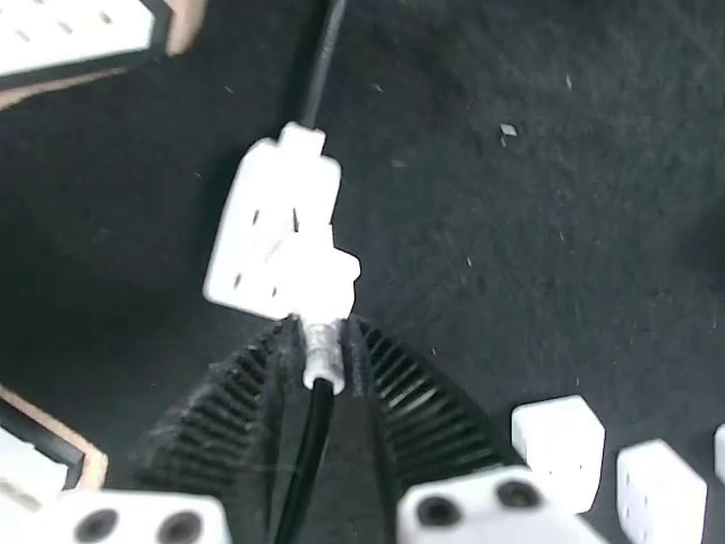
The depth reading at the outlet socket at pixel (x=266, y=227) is 15 cm.
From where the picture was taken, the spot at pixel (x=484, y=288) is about 19 cm away.
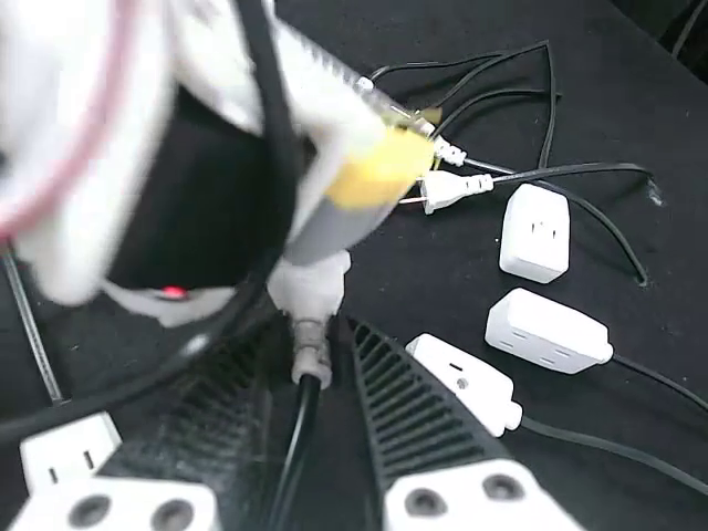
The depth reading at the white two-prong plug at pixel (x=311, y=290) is 13 cm.
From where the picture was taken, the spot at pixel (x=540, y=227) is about 26 cm away.
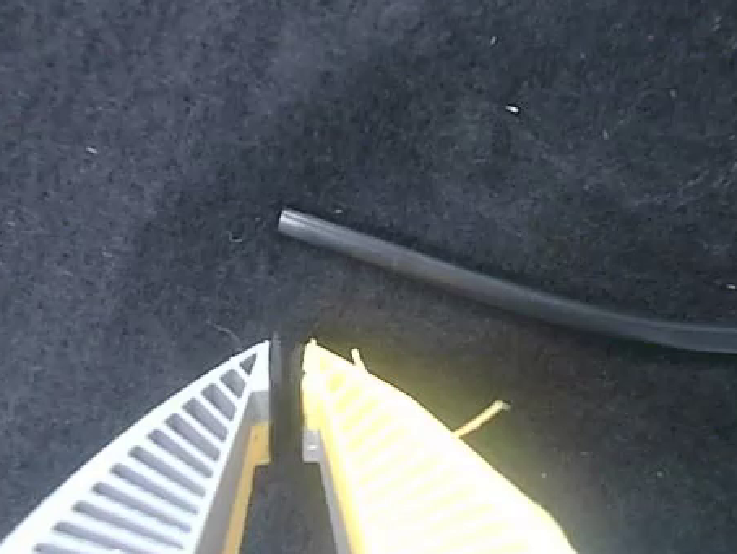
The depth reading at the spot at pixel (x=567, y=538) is 13 cm.
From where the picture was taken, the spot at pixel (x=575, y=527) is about 13 cm away.
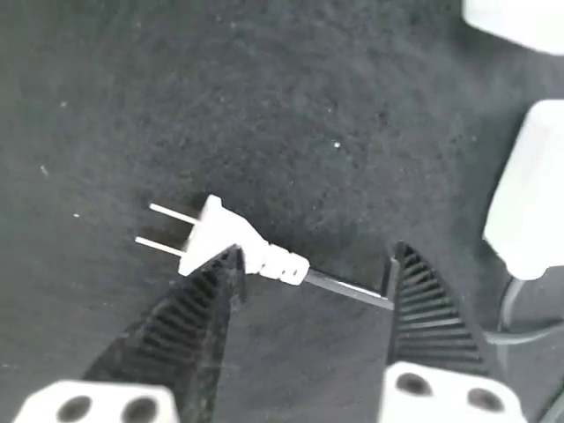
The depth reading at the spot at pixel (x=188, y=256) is 13 cm.
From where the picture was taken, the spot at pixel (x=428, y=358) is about 9 cm away.
